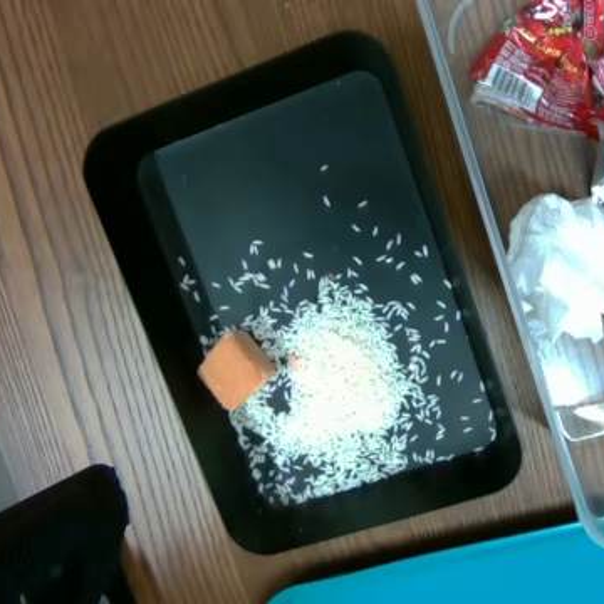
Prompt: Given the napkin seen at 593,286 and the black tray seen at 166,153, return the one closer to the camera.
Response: Going with the napkin.

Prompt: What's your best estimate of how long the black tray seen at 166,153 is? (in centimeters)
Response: I make the black tray seen at 166,153 about 27.7 centimeters.

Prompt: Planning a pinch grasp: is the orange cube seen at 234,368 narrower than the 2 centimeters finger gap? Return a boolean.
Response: False

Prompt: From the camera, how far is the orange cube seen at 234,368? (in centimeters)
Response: Roughly 33.2 centimeters from the viewpoint.

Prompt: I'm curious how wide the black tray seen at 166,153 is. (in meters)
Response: Looks like 0.189 meters.

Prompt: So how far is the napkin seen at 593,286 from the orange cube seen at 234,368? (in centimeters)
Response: It comes to 21.1 centimeters.

